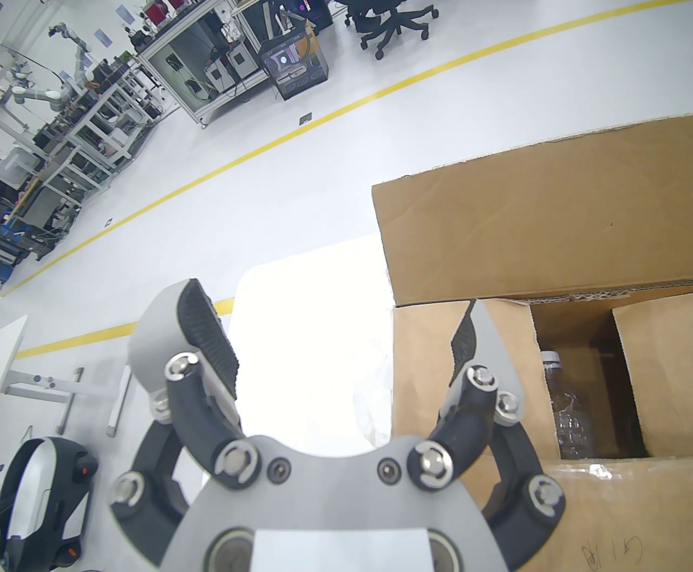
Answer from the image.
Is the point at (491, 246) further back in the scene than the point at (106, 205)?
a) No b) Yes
a)
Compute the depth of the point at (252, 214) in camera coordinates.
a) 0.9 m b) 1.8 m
b)
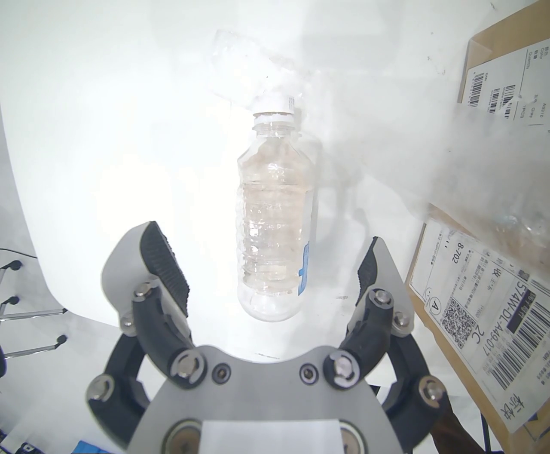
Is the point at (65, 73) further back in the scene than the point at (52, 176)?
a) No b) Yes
a)
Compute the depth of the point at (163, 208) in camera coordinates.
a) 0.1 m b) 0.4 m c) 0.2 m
c)
